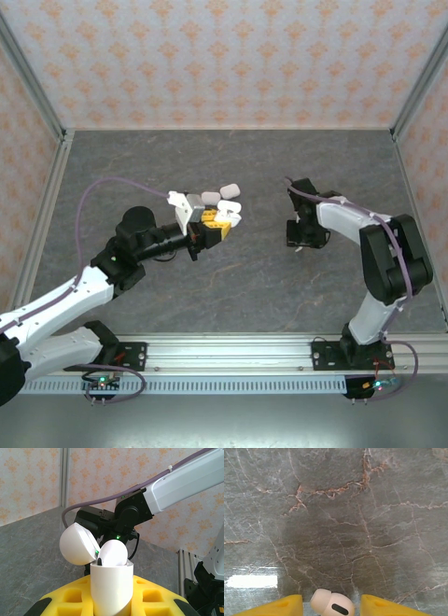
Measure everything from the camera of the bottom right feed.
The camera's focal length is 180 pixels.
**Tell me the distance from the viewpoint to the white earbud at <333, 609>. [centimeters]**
The camera is 8.5 cm from the white earbud at <333, 609>.

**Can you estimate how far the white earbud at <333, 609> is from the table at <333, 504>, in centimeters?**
Estimated: 5.0 cm.

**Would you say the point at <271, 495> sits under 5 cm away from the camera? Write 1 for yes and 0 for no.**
0

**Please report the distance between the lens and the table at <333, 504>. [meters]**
Somewhere near 0.082 m.

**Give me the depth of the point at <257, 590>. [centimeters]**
Looks like 9.6 cm.

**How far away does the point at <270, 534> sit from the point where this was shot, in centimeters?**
That's 8.7 cm.

